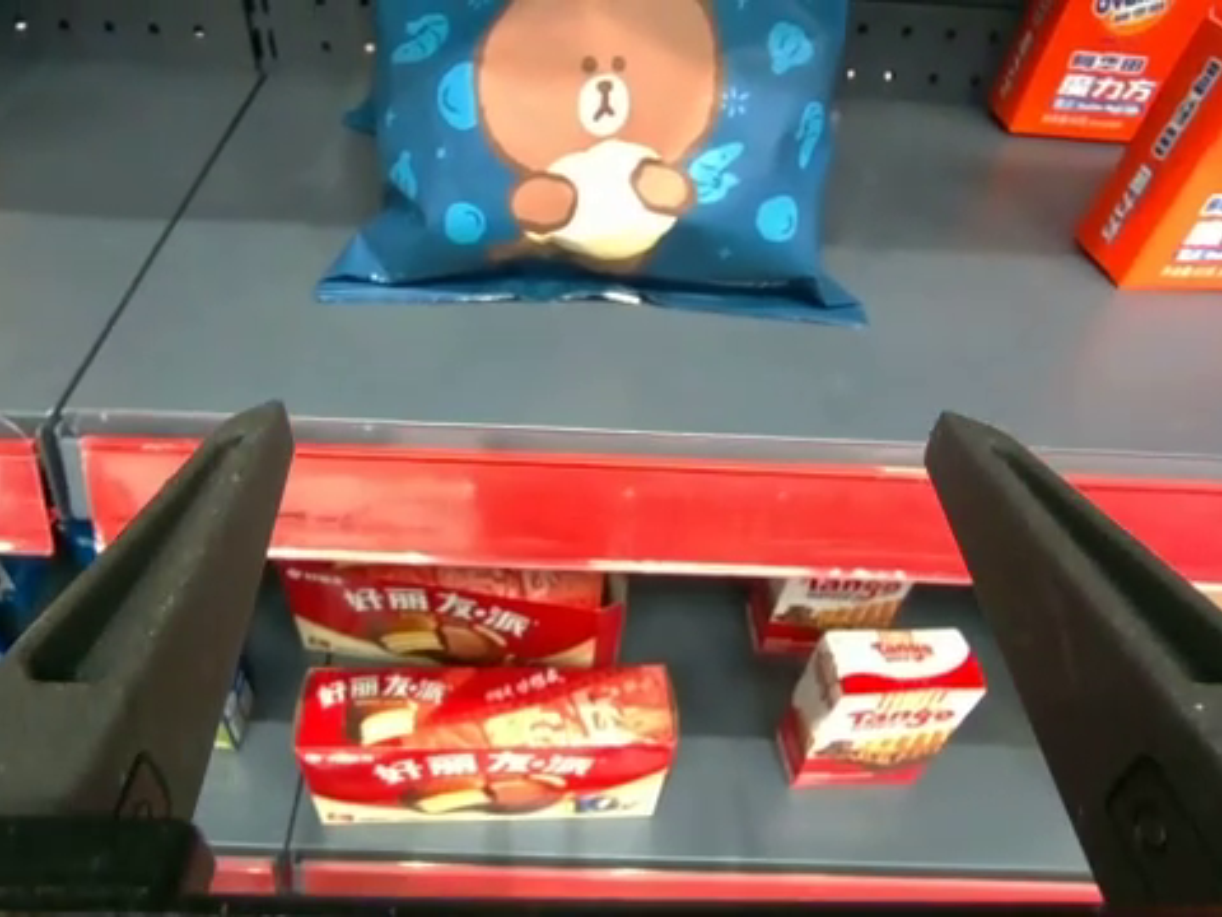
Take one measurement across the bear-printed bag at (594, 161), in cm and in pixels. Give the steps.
Real size: about 16.6 cm
Endpoints: (380, 161), (828, 161)
Size in pixels = 828 - 380 = 448 px
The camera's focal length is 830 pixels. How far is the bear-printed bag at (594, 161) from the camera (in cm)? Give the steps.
Distance from the camera = focal length * real size / size in pixels = 830 * 16.6 / 448 = 30.8 cm
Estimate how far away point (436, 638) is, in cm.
62.3
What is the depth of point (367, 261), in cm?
32.2
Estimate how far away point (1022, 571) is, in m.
0.098
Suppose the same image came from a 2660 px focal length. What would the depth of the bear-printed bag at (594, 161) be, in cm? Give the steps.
Distance from the camera = focal length * real size / size in pixels = 2660 * 16.6 / 448 = 98.6 cm
